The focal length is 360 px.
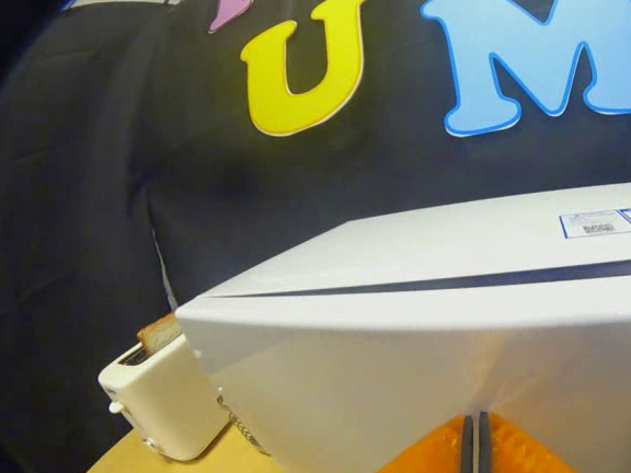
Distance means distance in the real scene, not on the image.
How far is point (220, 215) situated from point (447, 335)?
0.719 m

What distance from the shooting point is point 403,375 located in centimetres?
13.0

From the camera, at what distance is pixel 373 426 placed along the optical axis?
0.155 m

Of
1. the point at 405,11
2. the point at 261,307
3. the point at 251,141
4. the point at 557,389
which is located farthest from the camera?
the point at 251,141

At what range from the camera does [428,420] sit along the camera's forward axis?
132 millimetres

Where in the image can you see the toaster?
[165, 396]

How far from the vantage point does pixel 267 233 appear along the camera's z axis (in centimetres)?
71.3

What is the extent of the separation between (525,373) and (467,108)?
1.516 feet

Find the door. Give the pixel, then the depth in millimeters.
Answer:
(469, 382), 113 millimeters

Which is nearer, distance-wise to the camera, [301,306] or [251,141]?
[301,306]

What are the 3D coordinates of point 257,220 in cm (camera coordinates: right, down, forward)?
(-11.8, -3.7, 72.0)

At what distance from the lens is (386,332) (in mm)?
127

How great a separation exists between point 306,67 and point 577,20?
1.493 feet

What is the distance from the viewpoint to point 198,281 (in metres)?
0.865

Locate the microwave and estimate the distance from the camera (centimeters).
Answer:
[525, 339], 9.5 centimeters

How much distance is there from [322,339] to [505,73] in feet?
1.546

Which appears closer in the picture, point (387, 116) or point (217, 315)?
point (217, 315)

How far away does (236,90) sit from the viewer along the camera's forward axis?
0.711 meters

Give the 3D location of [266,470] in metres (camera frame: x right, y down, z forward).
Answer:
(-0.095, 0.297, 0.342)

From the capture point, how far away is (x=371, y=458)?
0.172m
